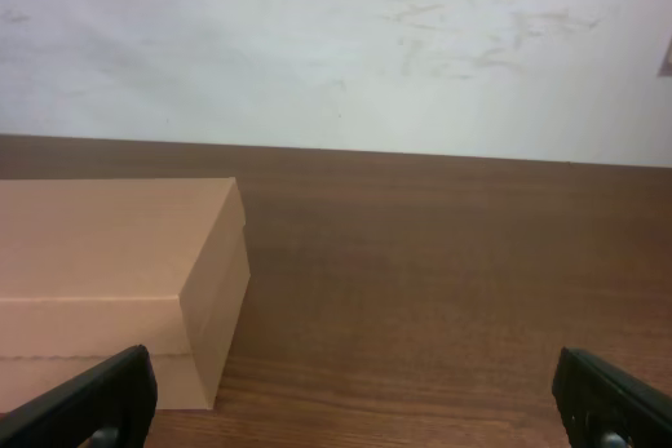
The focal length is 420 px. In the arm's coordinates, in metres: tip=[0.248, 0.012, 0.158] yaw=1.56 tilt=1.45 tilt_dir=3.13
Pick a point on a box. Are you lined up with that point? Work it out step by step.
Box: pixel (98, 267)
Spot straight below the gripper: below the picture
Offset right in the picture ≈ -0.143 m
Offset up in the picture ≈ 0.116 m
Picture right, in the arm's axes = (cos(yaw), sin(yaw)) = (cos(1.56), sin(1.56)) = (0.011, 1.000)
Picture up, in the arm's axes = (-sin(yaw), cos(yaw)) = (-1.000, 0.011)
Move = offset right · picture right + offset up · picture up = -0.143 · (0.011, 1.000) + 0.116 · (-1.000, 0.011) = (-0.118, -0.142) m
New position = tip + move = (0.248, 0.012) + (-0.118, -0.142) = (0.130, -0.130) m
Distance to move = √((-0.118)² + (-0.142)²) = 0.185 m
Lined up (within 0.02 m)? 0.185 ≥ 0.02, so no
